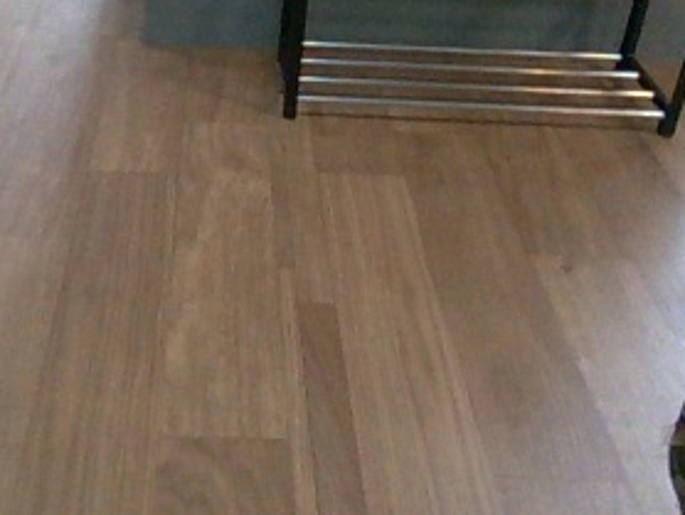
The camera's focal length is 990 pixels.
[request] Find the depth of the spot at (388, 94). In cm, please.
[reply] Looks like 134.5cm.
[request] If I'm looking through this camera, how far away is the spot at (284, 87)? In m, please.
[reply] About 1.329m from the camera.
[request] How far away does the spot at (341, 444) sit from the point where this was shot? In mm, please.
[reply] The depth is 788mm.
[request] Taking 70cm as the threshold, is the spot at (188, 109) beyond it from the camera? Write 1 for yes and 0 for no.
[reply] 1
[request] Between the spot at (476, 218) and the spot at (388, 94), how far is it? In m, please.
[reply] Somewhere around 0.315m.
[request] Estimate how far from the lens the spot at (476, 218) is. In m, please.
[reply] Depth: 1.097m.
